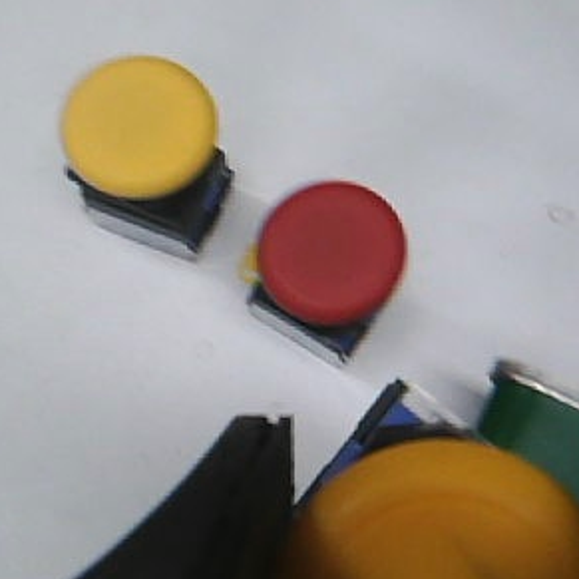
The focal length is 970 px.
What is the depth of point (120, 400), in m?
0.303
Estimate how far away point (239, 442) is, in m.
0.109
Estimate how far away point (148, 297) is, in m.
0.312
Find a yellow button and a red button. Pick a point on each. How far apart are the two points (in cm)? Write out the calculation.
Yellow button: at (142, 124), depth ≈ 24.9 cm
Red button: at (331, 241), depth ≈ 25.1 cm
Difference across the image ≈ 5.6 cm
Depth difference = 25.1 - 24.9 = 0.2 cm
Straight-line distance = √(difference across the image² + depth difference²) = √(5.6² + 0.2²) = 5.6 cm
